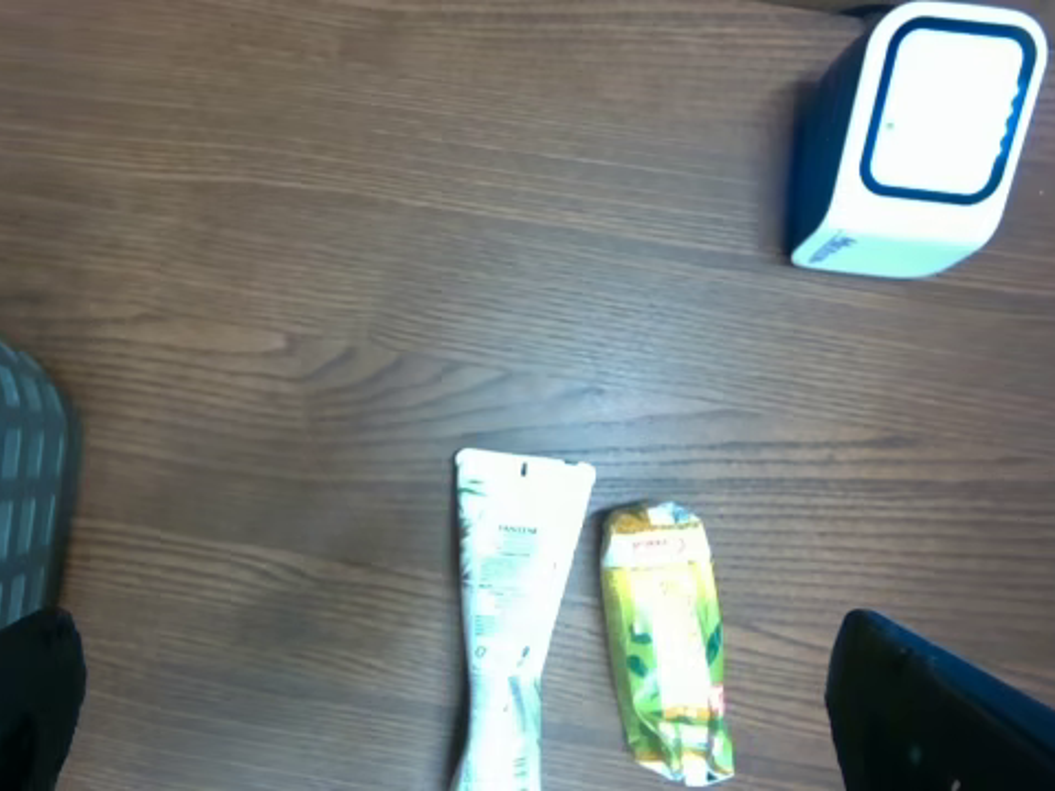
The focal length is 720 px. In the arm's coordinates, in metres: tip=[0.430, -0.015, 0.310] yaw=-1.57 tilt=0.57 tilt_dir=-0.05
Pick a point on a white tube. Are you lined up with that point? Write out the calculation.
White tube: pixel (522, 493)
Going straight down, the gripper lands at: (423, 518)
Offset right in the image ≈ 0.054 m
Offset up in the image ≈ 0.016 m
Image right, in the arm's axes = (cos(yaw), sin(yaw)) = (cos(-1.57), sin(-1.57)) = (0.001, -1.000)
Image up, in the arm's axes = (-sin(yaw), cos(yaw)) = (1.000, 0.001)
Move = offset right × image right + offset up × image up = 0.054 × (0.001, -1.000) + 0.016 × (1.000, 0.001) = (0.016, -0.054) m
Target = tip + move = (0.430, -0.015) + (0.016, -0.054) = (0.446, -0.069) m
Distance to move = √(0.016² + (-0.054)²) = 0.056 m
Lined up (within 0.02 m)? 0.056 ≥ 0.02, so no
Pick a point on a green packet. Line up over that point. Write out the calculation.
Green packet: pixel (658, 578)
Going straight down, the gripper lands at: (423, 518)
Offset right in the image ≈ 0.121 m
Offset up in the image ≈ -0.027 m
Image right, in the arm's axes = (cos(yaw), sin(yaw)) = (cos(-1.57), sin(-1.57)) = (0.001, -1.000)
Image up, in the arm's axes = (-sin(yaw), cos(yaw)) = (1.000, 0.001)
Move = offset right × image right + offset up × image up = 0.121 × (0.001, -1.000) + (-0.027) × (1.000, 0.001) = (-0.027, -0.121) m
Target = tip + move = (0.430, -0.015) + (-0.027, -0.121) = (0.403, -0.136) m
Distance to move = √((-0.027)² + (-0.121)²) = 0.124 m
Lined up before moving (within 0.02 m)? 0.124 ≥ 0.02, so no
